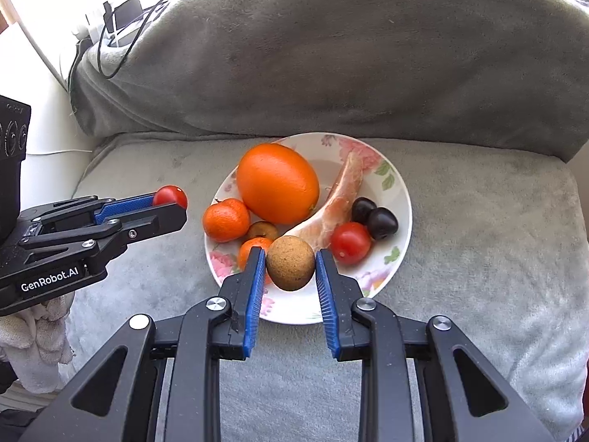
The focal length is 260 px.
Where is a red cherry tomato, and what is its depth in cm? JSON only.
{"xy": [351, 239], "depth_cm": 18.2}
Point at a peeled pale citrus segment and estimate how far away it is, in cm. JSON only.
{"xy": [317, 231], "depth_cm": 19.0}
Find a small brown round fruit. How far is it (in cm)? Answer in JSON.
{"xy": [289, 261], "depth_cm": 11.5}
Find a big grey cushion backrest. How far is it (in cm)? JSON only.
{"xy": [447, 48], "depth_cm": 15.2}
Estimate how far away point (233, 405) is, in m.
0.154
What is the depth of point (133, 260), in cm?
27.0
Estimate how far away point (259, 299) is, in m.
0.091
